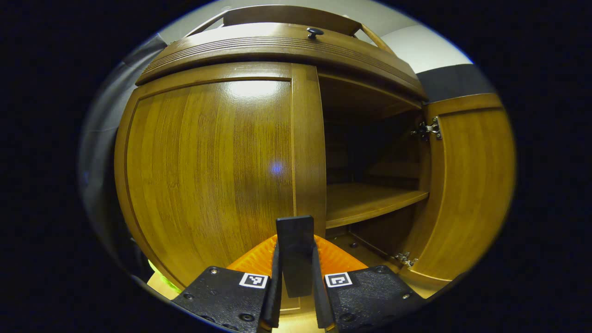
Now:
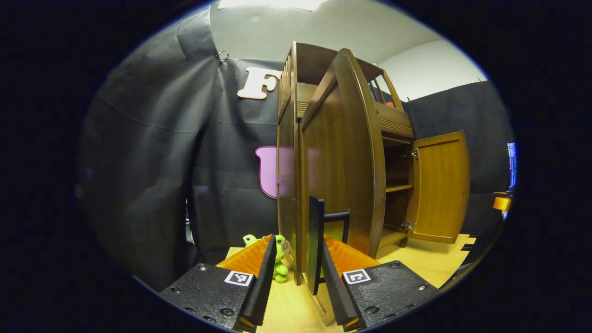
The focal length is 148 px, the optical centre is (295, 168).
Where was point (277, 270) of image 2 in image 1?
hidden
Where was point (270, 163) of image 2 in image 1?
hidden
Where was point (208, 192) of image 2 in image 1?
hidden
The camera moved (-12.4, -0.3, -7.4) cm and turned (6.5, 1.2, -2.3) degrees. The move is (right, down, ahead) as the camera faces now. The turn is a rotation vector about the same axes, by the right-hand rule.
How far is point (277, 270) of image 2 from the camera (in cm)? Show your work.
Same point in image 1: hidden, so can't triangulate
Depth by eye ≈ 30.2 cm
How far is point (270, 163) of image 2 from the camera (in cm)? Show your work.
Same point in image 1: hidden, so can't triangulate
Depth by eye ≈ 62.2 cm
